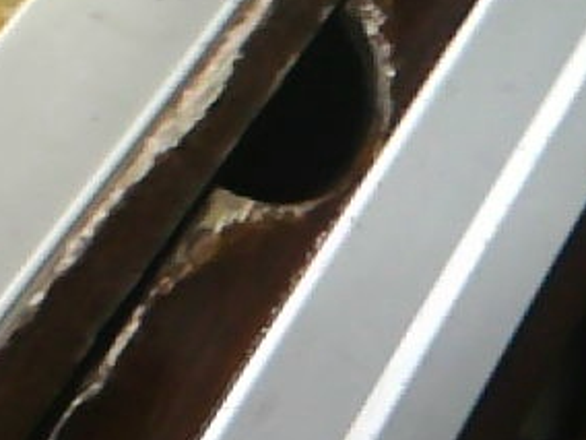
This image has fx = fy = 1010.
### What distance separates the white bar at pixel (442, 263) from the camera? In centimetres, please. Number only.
17.5

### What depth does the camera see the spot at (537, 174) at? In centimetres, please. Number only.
16.6

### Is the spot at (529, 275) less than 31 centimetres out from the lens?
Yes

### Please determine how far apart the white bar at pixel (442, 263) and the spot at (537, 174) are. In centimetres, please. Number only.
2.2

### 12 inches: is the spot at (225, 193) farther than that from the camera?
No

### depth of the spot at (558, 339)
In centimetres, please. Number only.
19.8

